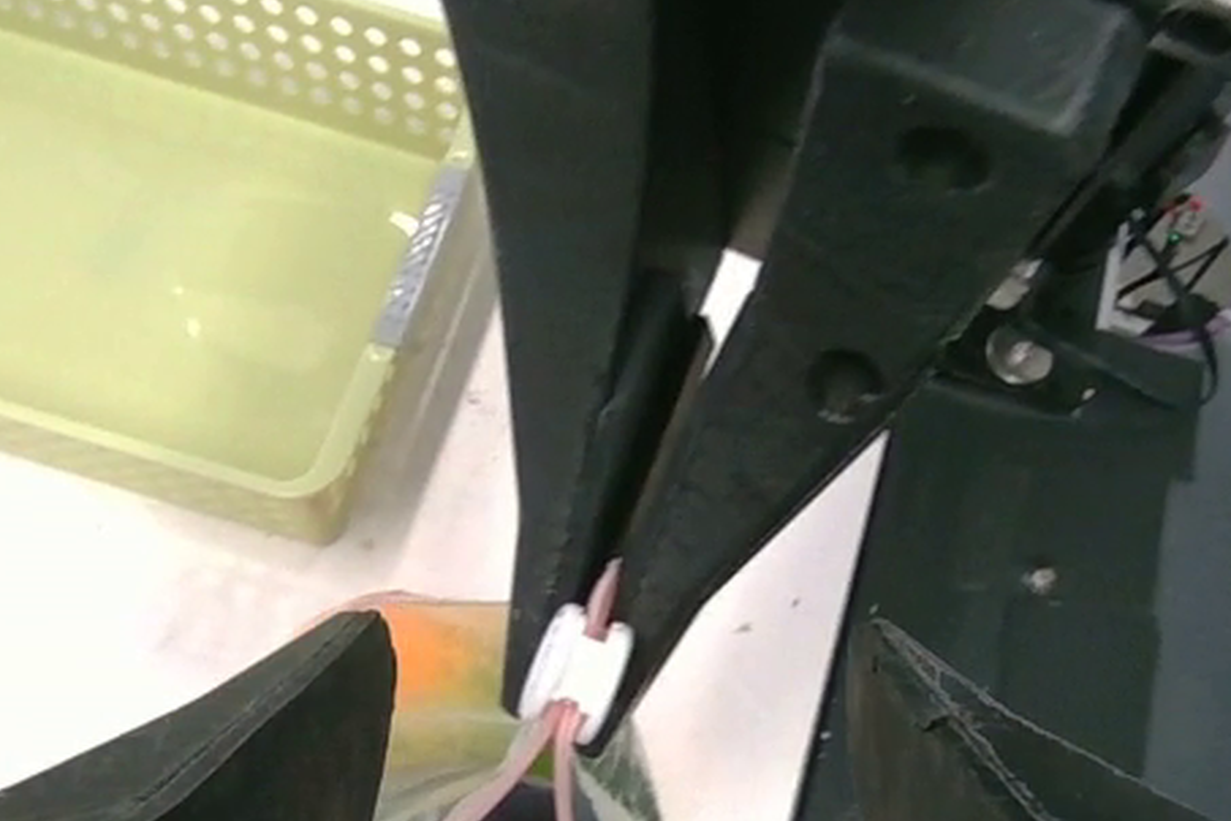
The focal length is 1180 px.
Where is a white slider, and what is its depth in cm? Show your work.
Location: (580, 670)
Edges: (537, 656), (617, 691)
Size in pixels = √((617 - 537)² + (691 - 656)²) = 87 px
True size ≈ 1.1 cm
Depth = focal length · true size / size in pixels = 1180 · 1.1 / 87 = 14.9 cm
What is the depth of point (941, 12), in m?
0.090
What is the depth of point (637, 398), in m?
0.143
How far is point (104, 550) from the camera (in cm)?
46.3
